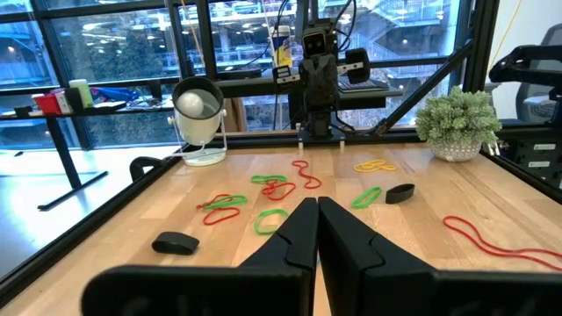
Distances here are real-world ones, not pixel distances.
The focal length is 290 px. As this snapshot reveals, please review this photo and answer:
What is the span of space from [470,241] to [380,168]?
250 millimetres

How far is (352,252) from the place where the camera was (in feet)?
0.22

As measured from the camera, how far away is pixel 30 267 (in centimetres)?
34.9

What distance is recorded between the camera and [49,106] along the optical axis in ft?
7.04

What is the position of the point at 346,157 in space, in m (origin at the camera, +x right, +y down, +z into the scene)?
(0.147, -0.008, 0.664)

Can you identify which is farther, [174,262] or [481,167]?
[481,167]

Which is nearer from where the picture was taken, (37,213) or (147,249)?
(147,249)

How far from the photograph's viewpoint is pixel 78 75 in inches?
131.56

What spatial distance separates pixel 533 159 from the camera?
696 mm

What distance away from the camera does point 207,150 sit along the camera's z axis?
0.75 metres

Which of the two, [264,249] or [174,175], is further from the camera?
[174,175]

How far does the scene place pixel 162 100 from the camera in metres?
2.19

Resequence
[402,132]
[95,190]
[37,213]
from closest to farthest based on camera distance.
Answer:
[402,132] < [37,213] < [95,190]

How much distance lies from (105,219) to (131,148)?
3647 millimetres

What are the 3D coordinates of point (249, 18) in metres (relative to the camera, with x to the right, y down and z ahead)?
(-0.368, -1.551, 3.083)

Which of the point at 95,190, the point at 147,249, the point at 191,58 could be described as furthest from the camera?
the point at 191,58

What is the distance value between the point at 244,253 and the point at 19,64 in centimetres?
445.4

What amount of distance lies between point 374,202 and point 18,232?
2.77 metres

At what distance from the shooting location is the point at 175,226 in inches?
17.36

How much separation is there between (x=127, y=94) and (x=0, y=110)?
2.39 meters

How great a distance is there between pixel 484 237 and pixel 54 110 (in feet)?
8.93

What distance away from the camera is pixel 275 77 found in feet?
1.91

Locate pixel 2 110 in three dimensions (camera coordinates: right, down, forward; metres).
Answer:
(-3.467, -0.628, 3.473)
